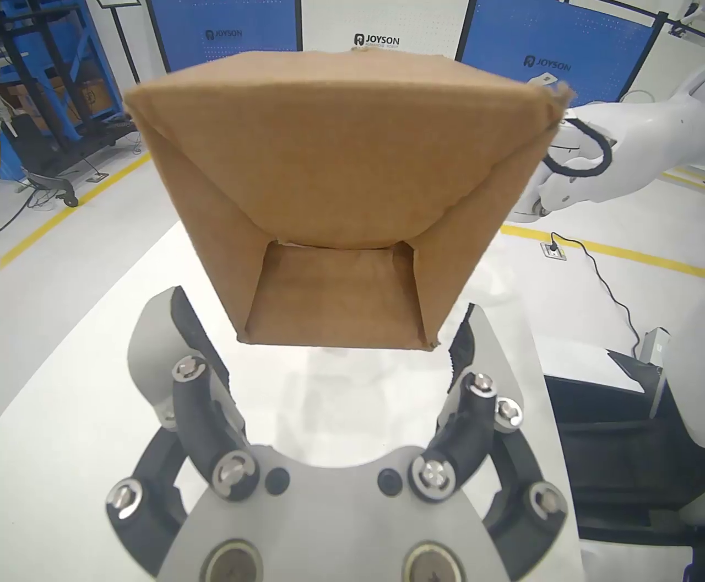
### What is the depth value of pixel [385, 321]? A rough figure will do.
0.10 metres.

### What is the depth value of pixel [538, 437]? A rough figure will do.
0.28 metres.

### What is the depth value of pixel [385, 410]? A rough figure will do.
0.28 metres.

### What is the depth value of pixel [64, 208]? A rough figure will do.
1.51 metres.

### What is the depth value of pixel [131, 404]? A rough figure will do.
0.26 metres.

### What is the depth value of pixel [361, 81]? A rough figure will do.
0.05 metres.

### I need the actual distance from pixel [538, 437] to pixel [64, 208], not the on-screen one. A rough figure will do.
2.37 metres.

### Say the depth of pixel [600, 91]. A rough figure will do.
2.04 metres.

